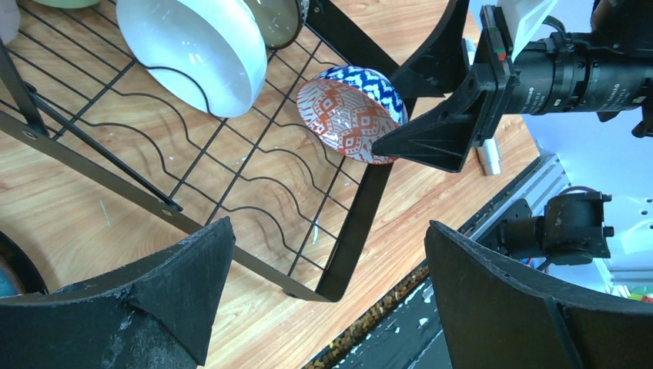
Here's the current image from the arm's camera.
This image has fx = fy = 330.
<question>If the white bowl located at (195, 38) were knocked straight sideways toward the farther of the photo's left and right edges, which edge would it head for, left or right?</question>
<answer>right</answer>
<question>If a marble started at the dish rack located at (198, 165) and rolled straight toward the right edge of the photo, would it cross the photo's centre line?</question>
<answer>yes</answer>
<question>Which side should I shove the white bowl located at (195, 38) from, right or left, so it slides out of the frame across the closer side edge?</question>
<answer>right</answer>
